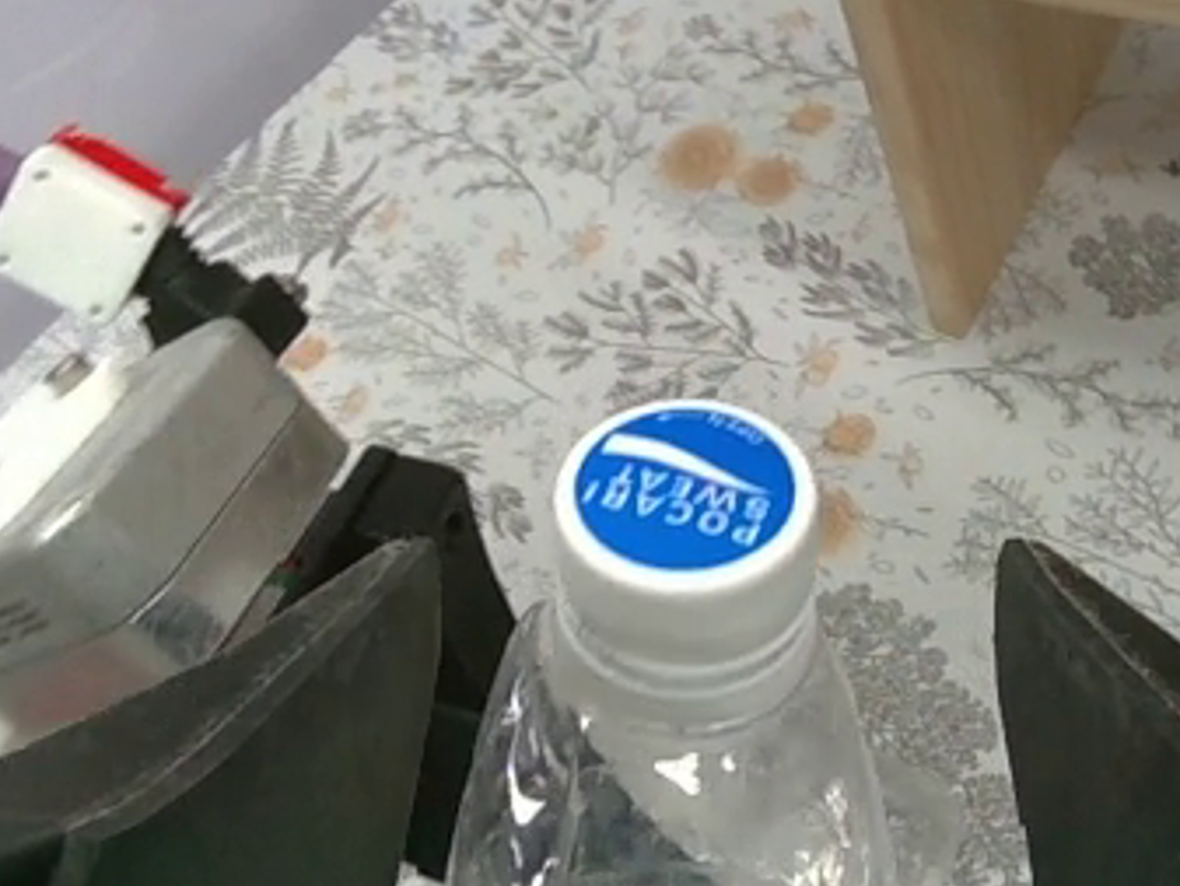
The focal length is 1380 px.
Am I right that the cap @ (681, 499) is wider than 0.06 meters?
No
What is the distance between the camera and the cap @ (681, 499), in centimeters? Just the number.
15.0
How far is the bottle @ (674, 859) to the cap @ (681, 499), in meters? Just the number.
0.051
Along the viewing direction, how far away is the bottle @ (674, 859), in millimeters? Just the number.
171
